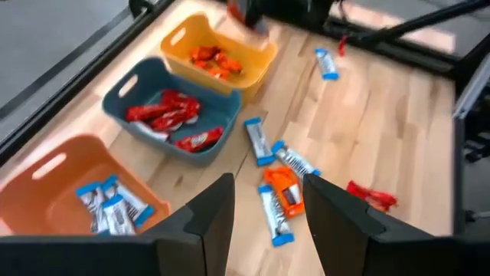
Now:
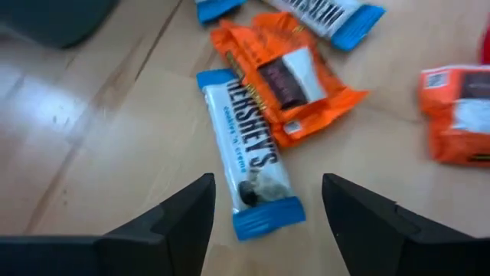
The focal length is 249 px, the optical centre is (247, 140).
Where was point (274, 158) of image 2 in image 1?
[285, 220]
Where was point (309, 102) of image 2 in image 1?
[297, 203]
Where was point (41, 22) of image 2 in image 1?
[204, 162]
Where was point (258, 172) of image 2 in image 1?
[280, 225]
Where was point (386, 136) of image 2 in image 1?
hidden
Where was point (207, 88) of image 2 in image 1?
[262, 193]
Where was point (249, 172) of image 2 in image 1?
[278, 224]
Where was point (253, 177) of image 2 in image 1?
[279, 226]
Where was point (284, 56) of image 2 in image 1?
[289, 187]
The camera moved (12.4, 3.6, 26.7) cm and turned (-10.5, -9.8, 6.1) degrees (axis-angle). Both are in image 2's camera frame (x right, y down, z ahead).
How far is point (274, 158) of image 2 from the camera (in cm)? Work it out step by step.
In image 1: (285, 220)
Lens distortion: small
Without the rotation = (285, 220) rotated by (10.5, 9.8, -6.1) degrees = (334, 168)
Parallax in x = 334 - 274 = 60 px
Pixels from centre = 334 - 247 = 87 px
Depth = (focal length * move right - pixels from centre * move ahead) / parallax = (249 * 12.4 - 87 * 26.7) / 60 = (3087.6 - 2322.9) / 60 = 764.7 / 60 = 12.7 cm
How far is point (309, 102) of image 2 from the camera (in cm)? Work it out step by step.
In image 1: (297, 203)
Lens distortion: small
Without the rotation = (297, 203) rotated by (10.5, 9.8, -6.1) degrees = (346, 150)
Parallax in y = 150 - 102 = 48 px
Pixels from centre = 150 - 140 = 10 px
Depth = (focal length * move down - pixels from centre * move ahead) / parallax = (249 * 3.6 - 10 * 26.7) / 48 = (896.4 - 267) / 48 = 629.4 / 48 = 13.1 cm
